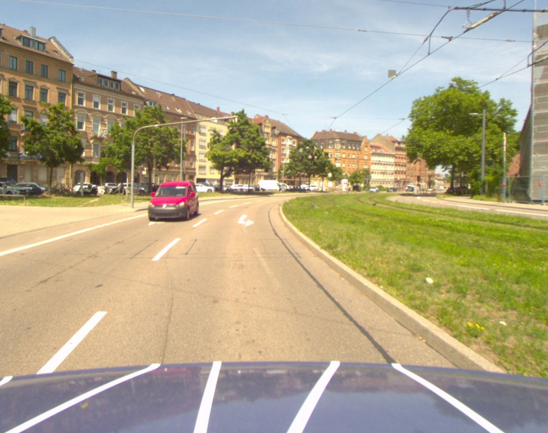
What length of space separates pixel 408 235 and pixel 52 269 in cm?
1004

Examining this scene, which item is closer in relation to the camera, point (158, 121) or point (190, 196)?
point (190, 196)

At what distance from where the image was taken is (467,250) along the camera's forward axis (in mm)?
9377

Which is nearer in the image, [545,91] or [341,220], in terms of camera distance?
[341,220]

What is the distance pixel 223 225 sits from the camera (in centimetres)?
1475

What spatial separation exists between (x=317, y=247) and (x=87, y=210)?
15743mm

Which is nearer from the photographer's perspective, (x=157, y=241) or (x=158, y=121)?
(x=157, y=241)

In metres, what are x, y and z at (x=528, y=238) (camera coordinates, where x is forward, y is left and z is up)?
(11.47, -7.06, -0.54)

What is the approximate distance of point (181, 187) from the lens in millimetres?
15859

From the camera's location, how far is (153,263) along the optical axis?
23.9ft

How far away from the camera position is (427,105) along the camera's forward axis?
5539 centimetres

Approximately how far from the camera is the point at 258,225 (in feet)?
48.5

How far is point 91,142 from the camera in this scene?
47.7 metres

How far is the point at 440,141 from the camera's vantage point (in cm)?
5133

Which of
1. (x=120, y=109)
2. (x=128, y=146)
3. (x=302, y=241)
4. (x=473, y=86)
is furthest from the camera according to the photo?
(x=473, y=86)

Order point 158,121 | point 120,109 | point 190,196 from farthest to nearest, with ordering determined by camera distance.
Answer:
point 120,109 > point 158,121 > point 190,196

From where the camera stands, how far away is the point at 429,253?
875 centimetres

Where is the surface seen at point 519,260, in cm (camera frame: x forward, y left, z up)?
(826, -490, -85)

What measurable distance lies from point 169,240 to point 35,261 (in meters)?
3.88

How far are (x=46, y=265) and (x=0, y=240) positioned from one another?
14.5 ft

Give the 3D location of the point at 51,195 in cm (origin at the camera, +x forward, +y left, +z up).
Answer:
(2933, 2083, 185)

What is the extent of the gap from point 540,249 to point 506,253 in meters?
1.38

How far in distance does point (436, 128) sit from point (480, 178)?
711 inches
